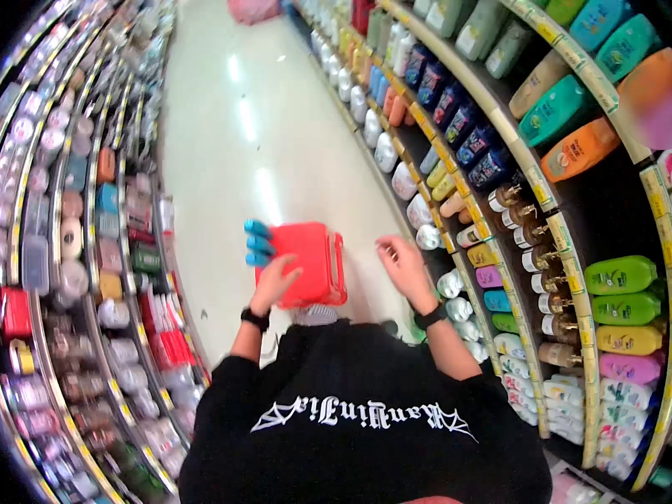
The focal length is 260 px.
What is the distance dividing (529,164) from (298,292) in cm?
85.6

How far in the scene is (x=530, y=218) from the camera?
0.548 m

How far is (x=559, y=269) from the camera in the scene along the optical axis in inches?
20.75

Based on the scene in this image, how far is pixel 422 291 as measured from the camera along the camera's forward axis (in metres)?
0.401

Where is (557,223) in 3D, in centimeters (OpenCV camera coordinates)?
(47.7, -6.3, 40.2)

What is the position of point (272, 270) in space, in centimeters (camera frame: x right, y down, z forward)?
(-12.6, 3.7, 50.1)

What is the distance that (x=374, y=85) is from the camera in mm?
1023

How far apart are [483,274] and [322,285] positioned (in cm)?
62.6

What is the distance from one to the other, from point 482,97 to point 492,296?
2.437 feet

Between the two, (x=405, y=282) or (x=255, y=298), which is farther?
(x=255, y=298)

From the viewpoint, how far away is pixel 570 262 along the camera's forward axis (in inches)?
15.43

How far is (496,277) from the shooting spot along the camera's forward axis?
0.827m

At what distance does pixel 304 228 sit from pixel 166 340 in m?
1.001

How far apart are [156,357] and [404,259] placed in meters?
1.377

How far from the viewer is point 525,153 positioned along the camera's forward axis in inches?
16.76

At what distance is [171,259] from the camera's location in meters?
1.413

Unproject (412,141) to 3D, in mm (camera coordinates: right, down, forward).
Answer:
(500, -738, 1547)

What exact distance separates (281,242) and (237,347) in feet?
1.950

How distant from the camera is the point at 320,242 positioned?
95.1cm
